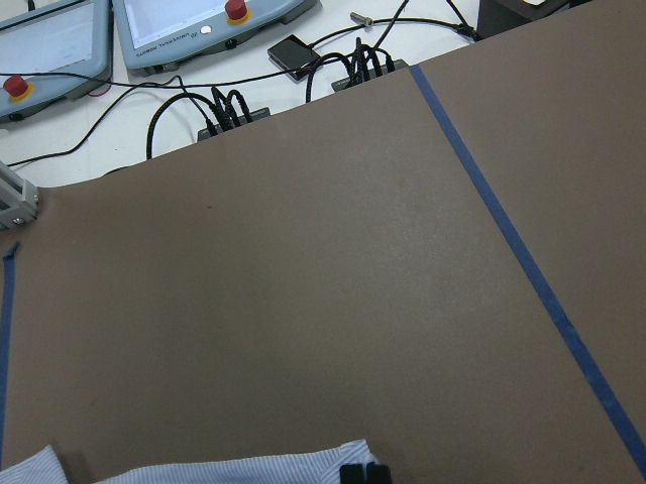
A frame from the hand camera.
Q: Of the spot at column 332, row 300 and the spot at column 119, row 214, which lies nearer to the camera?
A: The spot at column 332, row 300 is nearer the lens.
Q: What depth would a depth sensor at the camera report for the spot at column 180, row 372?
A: Roughly 0.333 m.
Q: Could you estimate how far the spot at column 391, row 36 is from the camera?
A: It's 0.622 m away.
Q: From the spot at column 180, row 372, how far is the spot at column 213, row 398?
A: Around 0.034 m, point to point.
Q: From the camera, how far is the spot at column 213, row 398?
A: The camera is 0.320 m from the spot at column 213, row 398.
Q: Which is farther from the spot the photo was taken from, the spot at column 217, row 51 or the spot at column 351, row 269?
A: That's the spot at column 217, row 51.
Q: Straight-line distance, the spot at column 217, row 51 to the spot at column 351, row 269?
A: Roughly 0.464 m in a straight line.
